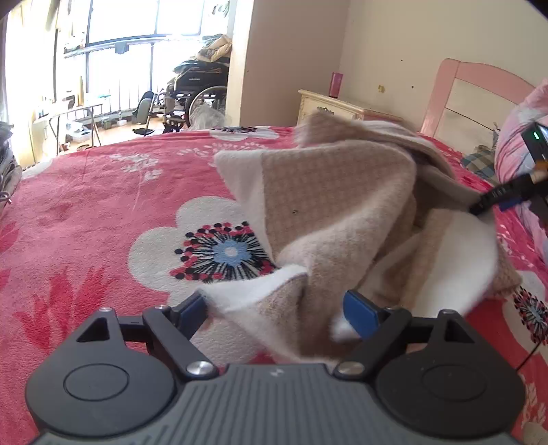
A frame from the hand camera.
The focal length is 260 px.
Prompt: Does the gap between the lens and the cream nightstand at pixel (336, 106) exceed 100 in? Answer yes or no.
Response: no

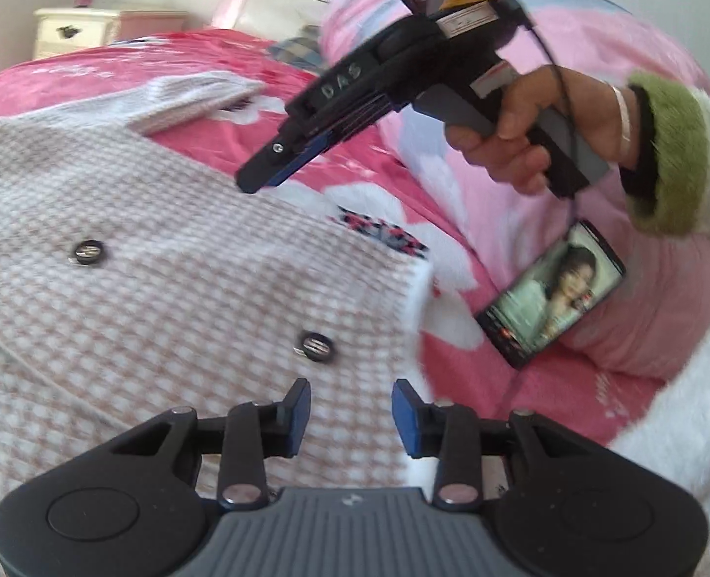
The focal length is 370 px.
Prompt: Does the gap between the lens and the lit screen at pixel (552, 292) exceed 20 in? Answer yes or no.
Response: no

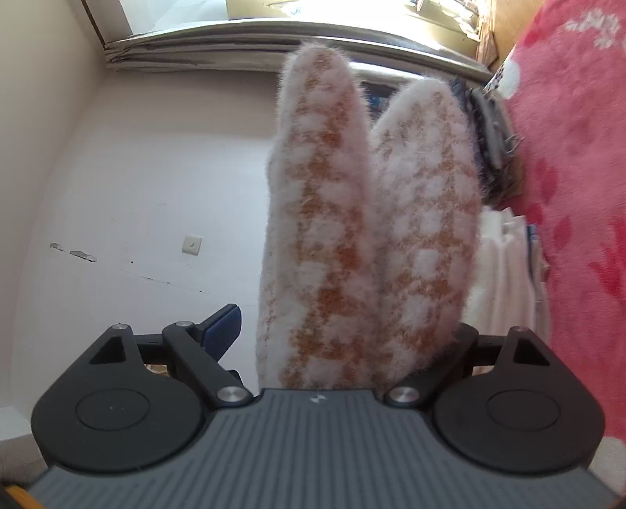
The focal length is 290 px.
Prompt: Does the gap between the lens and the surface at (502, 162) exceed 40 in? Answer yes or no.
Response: no

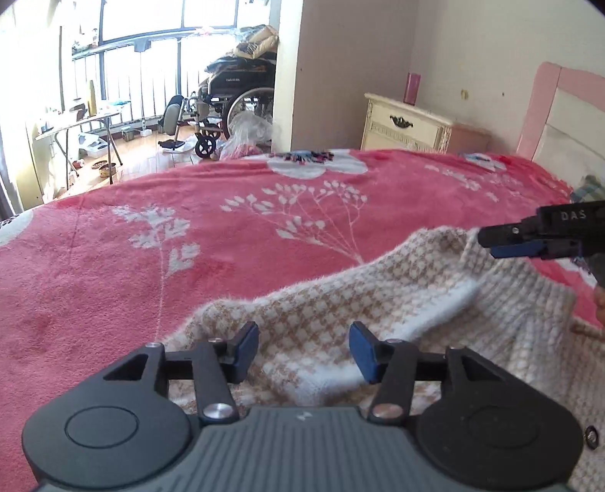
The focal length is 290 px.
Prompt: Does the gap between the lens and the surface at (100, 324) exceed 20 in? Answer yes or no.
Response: no

